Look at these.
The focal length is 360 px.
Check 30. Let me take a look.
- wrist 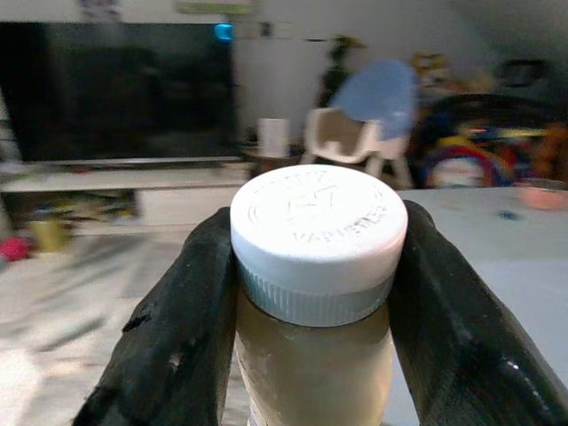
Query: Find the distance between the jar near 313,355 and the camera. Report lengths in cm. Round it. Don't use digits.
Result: Seven centimetres
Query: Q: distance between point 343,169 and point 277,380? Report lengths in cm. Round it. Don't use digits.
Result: Five centimetres
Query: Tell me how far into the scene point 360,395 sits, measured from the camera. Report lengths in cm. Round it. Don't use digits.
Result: Eight centimetres
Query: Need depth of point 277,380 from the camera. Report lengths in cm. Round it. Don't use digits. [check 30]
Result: Eight centimetres
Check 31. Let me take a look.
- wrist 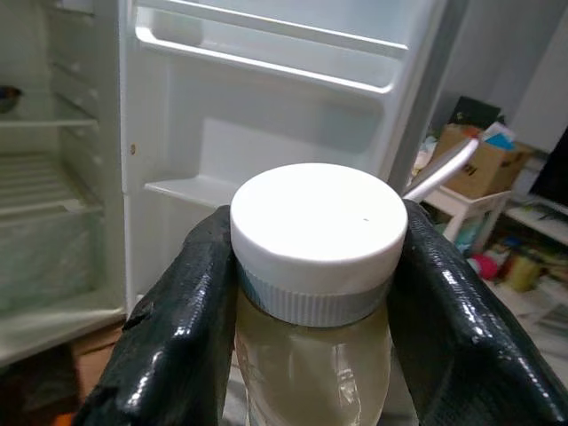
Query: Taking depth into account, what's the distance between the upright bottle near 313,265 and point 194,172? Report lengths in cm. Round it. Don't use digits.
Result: Fifty-three centimetres
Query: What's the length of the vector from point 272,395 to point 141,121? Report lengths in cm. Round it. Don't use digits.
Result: Forty-nine centimetres
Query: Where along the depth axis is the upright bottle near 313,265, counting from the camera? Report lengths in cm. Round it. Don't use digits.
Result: Six centimetres
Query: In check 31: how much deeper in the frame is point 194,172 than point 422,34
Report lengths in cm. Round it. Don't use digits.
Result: Twenty centimetres
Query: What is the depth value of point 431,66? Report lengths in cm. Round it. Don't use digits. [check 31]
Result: Thirty-nine centimetres
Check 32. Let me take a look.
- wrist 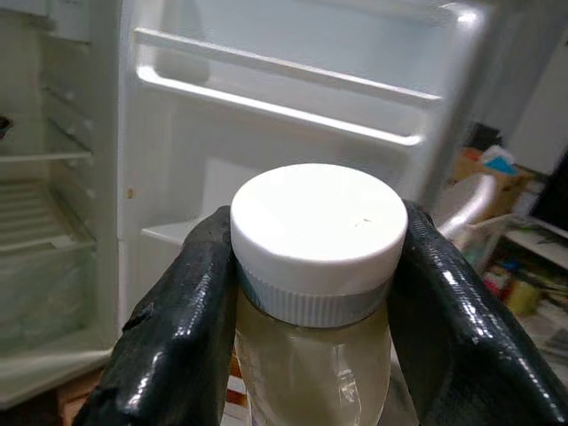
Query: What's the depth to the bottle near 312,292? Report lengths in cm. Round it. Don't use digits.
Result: Six centimetres
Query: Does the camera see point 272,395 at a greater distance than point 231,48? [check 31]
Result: No
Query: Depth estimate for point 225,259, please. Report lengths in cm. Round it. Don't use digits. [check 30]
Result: Seven centimetres
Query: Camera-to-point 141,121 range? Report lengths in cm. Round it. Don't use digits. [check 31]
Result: Fifty centimetres
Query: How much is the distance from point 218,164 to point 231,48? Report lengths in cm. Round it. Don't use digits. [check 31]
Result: Eighteen centimetres
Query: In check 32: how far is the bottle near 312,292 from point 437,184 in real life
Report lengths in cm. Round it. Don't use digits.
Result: Thirty-six centimetres
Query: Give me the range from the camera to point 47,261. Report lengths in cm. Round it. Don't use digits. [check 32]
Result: Sixty-five centimetres
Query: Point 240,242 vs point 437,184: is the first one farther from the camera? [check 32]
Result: No
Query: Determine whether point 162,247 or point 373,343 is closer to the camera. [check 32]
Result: Point 373,343
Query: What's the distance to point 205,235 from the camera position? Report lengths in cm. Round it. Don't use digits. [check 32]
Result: Eight centimetres
